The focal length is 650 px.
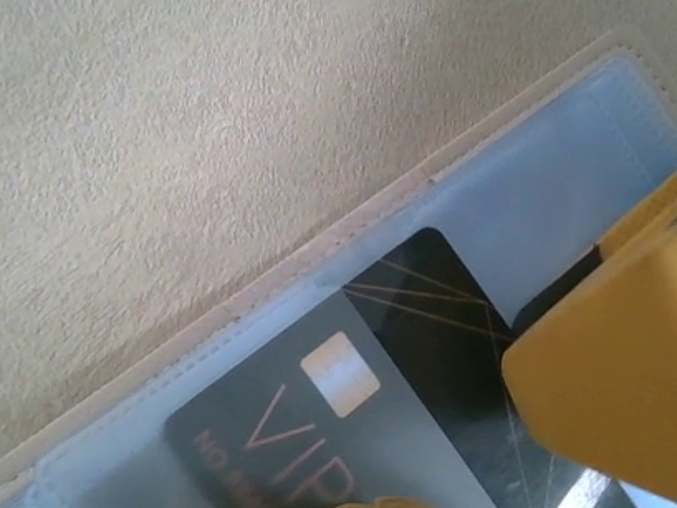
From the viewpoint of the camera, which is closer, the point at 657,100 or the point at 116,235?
the point at 116,235

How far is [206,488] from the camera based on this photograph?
3.94 inches

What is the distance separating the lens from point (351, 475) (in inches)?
4.16

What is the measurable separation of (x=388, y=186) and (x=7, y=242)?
63mm

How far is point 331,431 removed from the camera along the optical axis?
0.11 meters

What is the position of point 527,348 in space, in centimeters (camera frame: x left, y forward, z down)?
(-2.7, 9.0, 1.3)

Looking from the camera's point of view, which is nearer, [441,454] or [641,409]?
[641,409]

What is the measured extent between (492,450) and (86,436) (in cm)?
6.7

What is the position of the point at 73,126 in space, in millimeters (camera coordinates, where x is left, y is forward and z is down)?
(42, 106, -20)

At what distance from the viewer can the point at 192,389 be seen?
10.3 cm

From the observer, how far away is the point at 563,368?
0.273 feet

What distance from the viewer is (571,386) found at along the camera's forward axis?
82 millimetres

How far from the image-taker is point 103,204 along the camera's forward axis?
0.345 feet

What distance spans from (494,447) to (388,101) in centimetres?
6.6

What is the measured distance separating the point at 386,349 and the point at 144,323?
0.04m

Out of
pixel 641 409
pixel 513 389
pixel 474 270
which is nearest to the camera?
pixel 641 409

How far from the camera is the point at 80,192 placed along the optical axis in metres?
0.10
